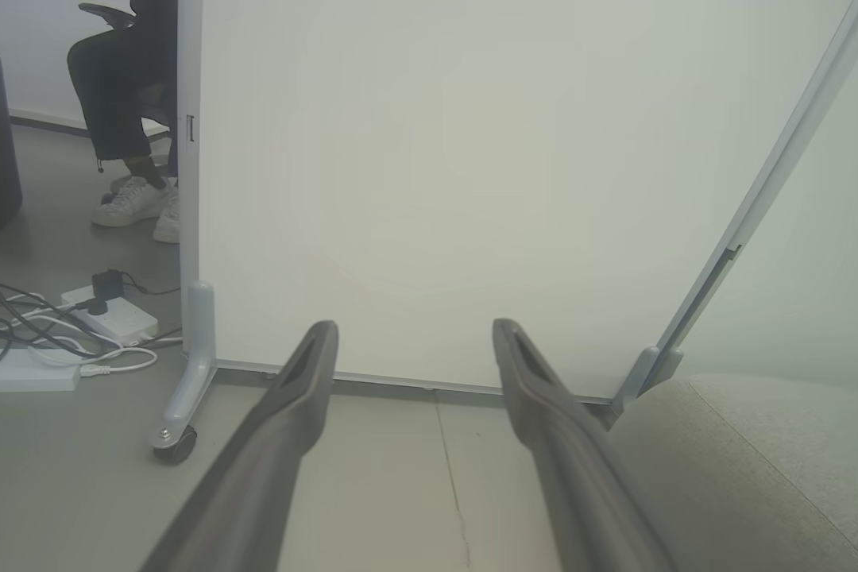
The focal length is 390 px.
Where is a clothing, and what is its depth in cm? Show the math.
Position in the image: (123, 60)
Opposite edges: (122, 30), (122, 158)
Apparent span = 158 - 30 = 128 px
Actual span: about 39.7 cm
Distance from the camera = focal length * actual span / apparent span = 390 * 39.7 / 128 = 121.0 cm
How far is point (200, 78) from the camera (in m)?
0.511
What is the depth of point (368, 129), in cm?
57.8
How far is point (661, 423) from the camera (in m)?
0.578
